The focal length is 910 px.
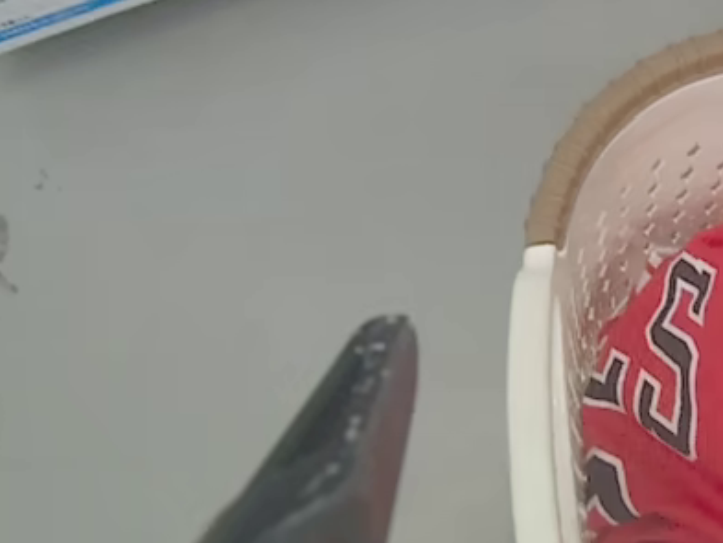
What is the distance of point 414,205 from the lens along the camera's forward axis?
422mm

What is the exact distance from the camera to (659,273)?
0.308m

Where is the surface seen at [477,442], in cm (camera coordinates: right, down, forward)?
(4.8, 7.2, 38.5)

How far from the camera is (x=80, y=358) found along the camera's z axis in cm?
44.0

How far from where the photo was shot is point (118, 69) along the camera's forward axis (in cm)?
47.4

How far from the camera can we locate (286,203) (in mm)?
437

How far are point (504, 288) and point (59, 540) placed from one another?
0.695 feet

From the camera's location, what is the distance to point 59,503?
0.424 meters

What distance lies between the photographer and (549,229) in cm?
23.2

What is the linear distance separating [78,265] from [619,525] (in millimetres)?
272

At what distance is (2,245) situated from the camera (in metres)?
0.464

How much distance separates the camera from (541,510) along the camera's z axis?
0.197 meters

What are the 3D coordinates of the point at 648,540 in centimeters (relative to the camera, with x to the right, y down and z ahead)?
(9.5, 9.2, 29.7)

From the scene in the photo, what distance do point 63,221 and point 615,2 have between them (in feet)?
0.901

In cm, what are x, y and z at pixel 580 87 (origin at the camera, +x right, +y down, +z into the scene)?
(10.0, -8.8, 41.7)
